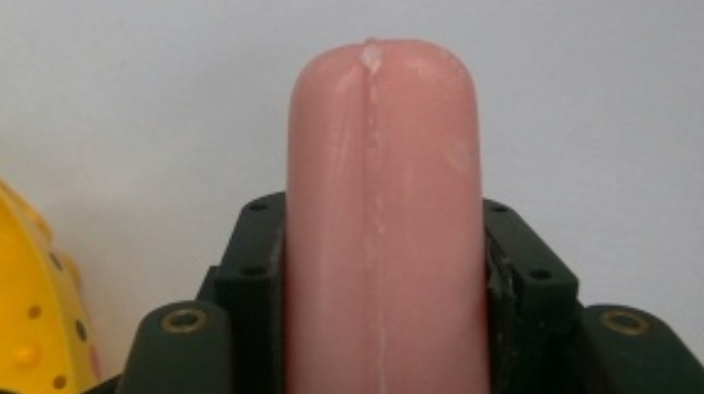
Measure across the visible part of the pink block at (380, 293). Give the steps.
Actual size ≈ 3.0 cm
Edge pixels: (286, 293), (483, 293)
Size in pixels = 483 − 286 = 197 px
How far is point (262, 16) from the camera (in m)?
0.23
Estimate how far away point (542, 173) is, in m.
0.21
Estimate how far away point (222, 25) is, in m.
0.23
